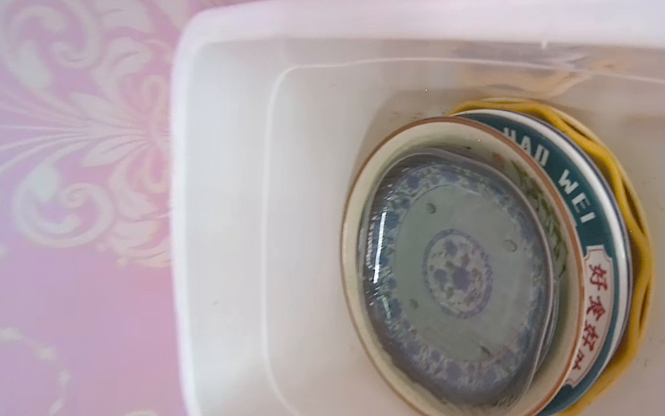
Prompt: please estimate depth for point x=84, y=13
A. 25.7cm
B. 48.9cm
Response: A. 25.7cm

Prompt: How much further from the lens than point x=504, y=135 is point x=41, y=85?
A. 8.9cm
B. 18.4cm
C. 4.3cm
Response: C. 4.3cm

Prompt: Please verify whether the lens is less than 30cm from point x=216, y=56.
A. No
B. Yes
Response: B. Yes

